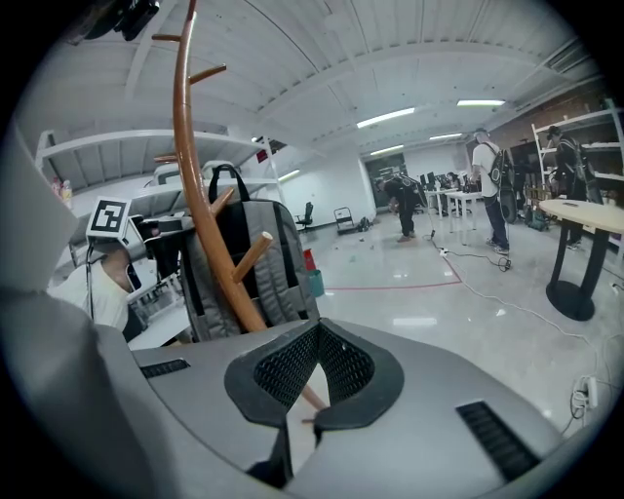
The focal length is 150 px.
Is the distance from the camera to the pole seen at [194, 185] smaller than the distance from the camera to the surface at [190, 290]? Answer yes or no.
yes
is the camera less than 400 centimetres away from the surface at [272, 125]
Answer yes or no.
yes
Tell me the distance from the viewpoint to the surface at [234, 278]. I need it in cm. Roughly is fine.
20
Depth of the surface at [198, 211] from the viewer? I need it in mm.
165
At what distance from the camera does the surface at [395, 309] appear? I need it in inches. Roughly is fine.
45
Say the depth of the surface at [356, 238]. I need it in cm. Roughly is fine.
364
